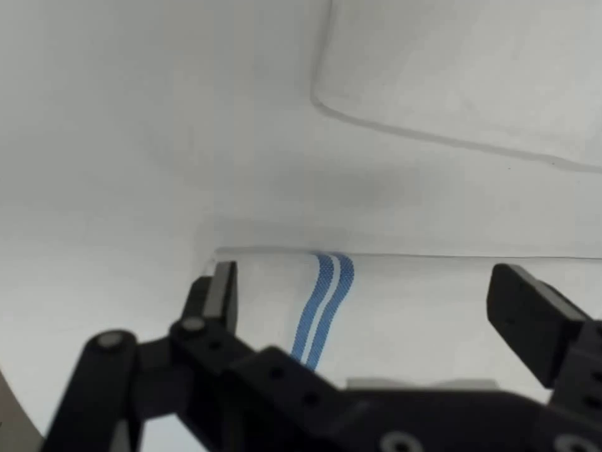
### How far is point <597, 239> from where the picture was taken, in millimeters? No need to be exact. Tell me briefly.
I'd say 386 millimetres.

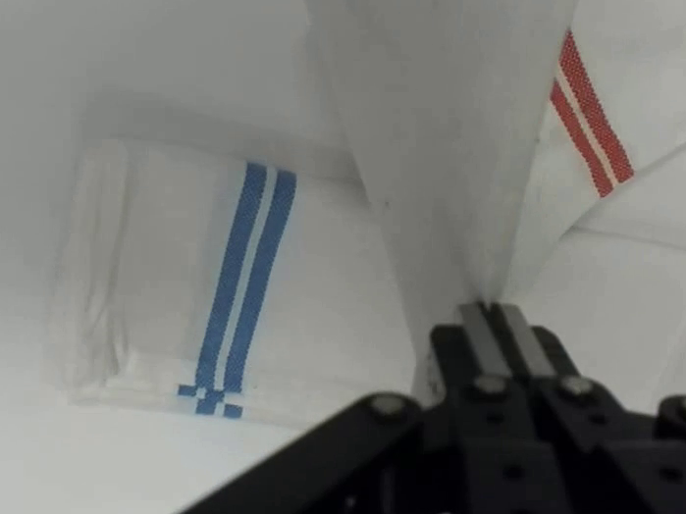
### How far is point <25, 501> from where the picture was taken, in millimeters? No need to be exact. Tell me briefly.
I'd say 402 millimetres.

